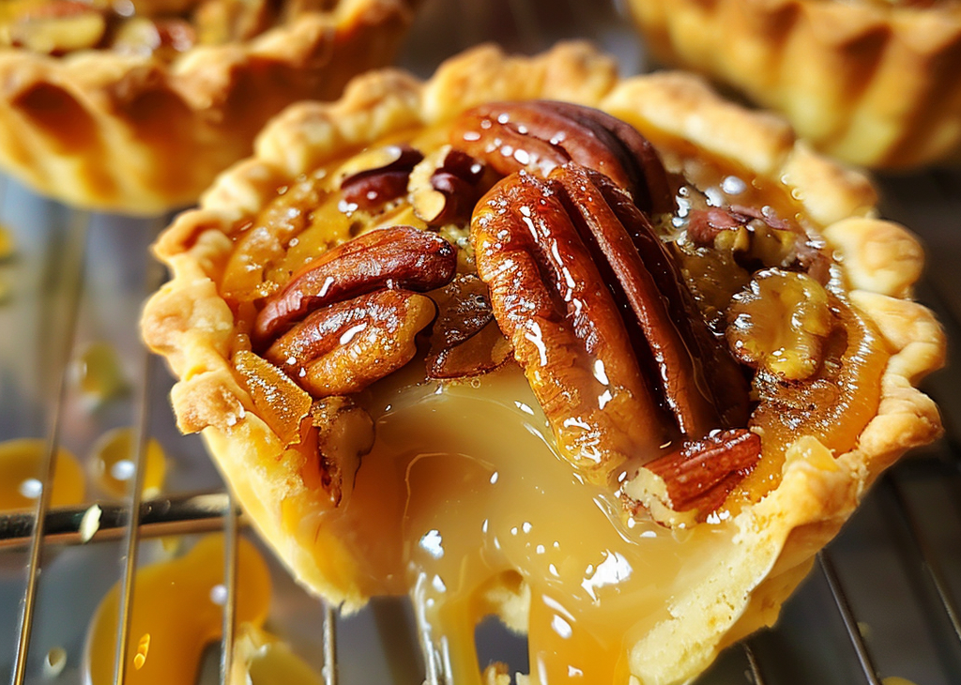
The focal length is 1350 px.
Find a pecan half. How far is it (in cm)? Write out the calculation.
Pixel: (601, 319)
Opposite edges: (511, 177), (739, 478)
Apparent span = √((739 - 511)² + (478 - 177)²) = 378 px
Real span ≈ 3.2 cm
Distance = focal length · real span / apparent span = 1350 · 3.2 / 378 = 11.4 cm
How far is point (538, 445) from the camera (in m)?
0.121
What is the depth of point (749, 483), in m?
0.114
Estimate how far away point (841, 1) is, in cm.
16.9
